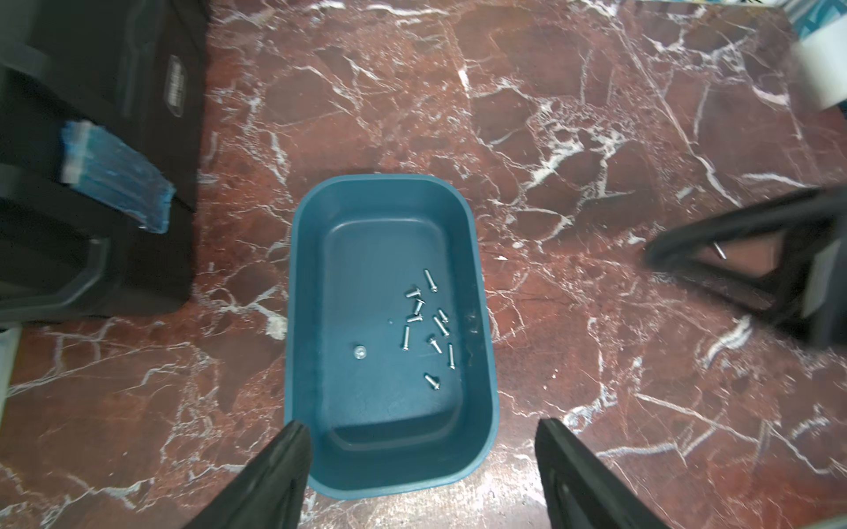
- Estimate the storage box's real width, not how big it looks in the image.
- 166 mm
- the storage box or the desktop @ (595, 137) nearer to camera
- the storage box
